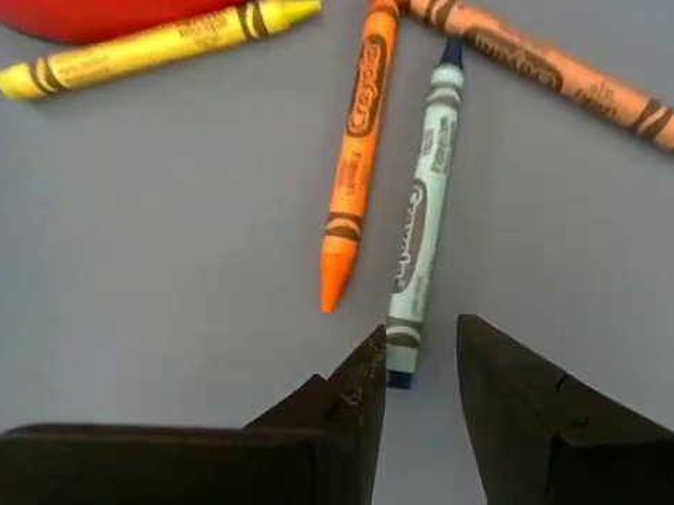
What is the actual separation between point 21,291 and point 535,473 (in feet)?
0.450

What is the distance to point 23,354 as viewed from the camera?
0.130 meters

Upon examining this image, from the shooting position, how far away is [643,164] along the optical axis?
110mm

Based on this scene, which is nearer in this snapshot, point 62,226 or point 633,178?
point 633,178

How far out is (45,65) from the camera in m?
0.130

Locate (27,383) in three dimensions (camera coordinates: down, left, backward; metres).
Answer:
(0.036, 0.084, -0.128)

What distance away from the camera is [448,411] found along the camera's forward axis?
0.362 feet

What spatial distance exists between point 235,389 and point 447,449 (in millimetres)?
56

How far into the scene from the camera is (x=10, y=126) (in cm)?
13.9

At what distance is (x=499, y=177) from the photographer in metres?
0.115

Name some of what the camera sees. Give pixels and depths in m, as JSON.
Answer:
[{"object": "orange crayon", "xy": [353, 167], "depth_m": 0.116}, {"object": "blue-grey crayon", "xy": [423, 211], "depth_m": 0.112}]

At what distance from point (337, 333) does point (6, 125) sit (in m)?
0.115

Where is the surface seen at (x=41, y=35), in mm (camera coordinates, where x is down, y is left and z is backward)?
(-62, 84, -135)

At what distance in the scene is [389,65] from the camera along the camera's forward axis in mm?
121

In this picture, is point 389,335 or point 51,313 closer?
point 389,335

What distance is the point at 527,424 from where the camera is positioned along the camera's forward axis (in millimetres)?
63

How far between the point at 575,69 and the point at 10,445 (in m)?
0.129

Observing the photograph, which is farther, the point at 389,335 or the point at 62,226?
the point at 62,226
